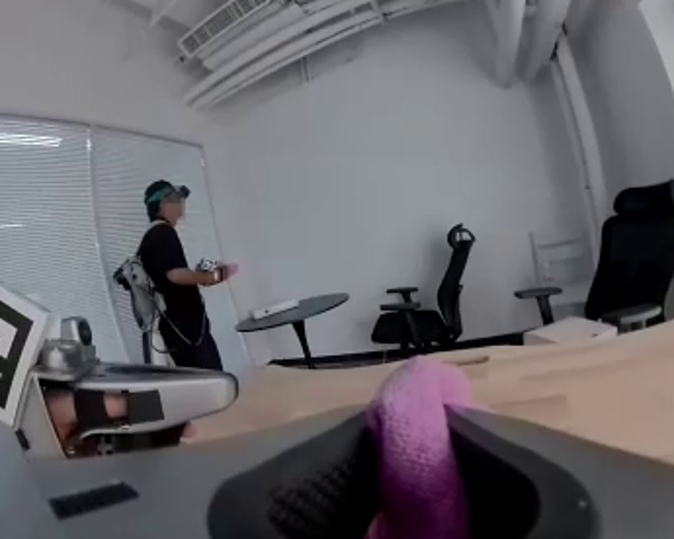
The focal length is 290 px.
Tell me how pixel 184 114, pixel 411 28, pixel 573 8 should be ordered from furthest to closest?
pixel 184 114
pixel 411 28
pixel 573 8

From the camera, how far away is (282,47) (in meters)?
2.085

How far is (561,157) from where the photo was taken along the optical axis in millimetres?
1560

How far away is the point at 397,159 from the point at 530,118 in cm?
103.8

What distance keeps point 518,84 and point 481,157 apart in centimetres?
62.5

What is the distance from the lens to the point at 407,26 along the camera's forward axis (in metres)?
1.954

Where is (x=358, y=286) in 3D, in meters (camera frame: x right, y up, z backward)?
(0.174, -0.138, -2.446)

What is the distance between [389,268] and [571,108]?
66.64 inches

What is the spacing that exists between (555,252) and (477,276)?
1.934 feet

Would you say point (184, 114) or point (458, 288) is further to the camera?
point (184, 114)

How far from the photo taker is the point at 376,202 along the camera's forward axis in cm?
227.5

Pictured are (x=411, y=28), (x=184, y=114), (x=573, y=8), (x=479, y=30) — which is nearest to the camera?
(x=573, y=8)

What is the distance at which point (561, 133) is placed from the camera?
153.2cm

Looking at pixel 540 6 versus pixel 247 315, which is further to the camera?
pixel 247 315

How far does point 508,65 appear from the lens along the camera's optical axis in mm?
1408

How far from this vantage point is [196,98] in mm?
2521

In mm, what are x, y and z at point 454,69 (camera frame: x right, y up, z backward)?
(820, 1533, -1839)

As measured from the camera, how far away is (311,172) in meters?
2.509

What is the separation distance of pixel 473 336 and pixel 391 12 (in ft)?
8.394

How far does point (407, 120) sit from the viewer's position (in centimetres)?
207.1

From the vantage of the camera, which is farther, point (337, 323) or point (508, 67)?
point (337, 323)

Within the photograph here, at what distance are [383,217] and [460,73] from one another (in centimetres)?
127.6

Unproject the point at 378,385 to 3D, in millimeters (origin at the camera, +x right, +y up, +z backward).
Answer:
(78, -240, -583)
